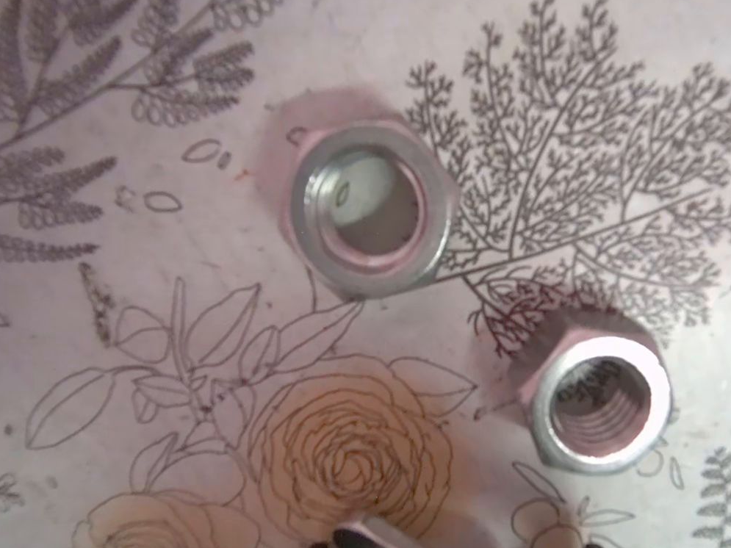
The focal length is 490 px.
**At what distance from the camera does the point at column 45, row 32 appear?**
3.3 in

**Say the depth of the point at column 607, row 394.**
3.2 in

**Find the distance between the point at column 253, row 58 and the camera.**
3.2 in

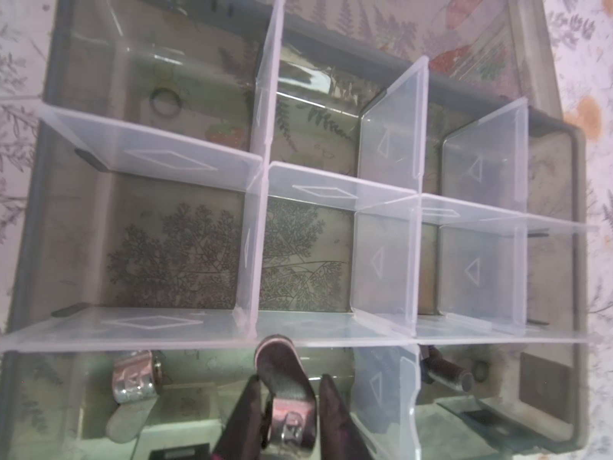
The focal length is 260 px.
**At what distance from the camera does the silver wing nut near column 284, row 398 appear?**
3.3 in

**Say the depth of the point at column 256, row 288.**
3.6 in

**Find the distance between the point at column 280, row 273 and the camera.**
6.0 in

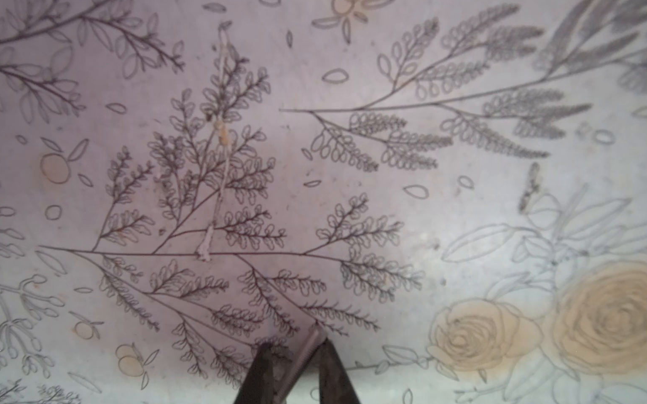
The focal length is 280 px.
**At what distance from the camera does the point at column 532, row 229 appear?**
3.4 in

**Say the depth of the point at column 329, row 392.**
2.9 in

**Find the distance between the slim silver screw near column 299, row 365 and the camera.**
3.9 in

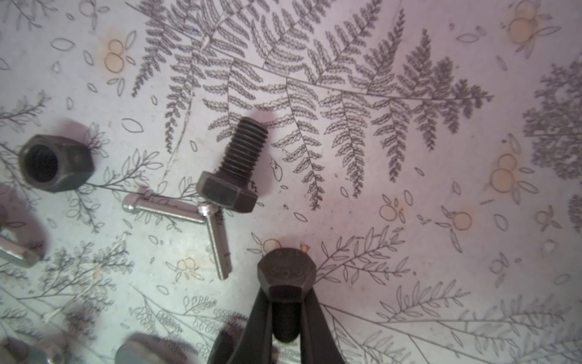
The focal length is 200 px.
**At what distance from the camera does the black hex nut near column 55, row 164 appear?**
3.6 in

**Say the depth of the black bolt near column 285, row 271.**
3.4 in

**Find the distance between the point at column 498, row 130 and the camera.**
3.6 in

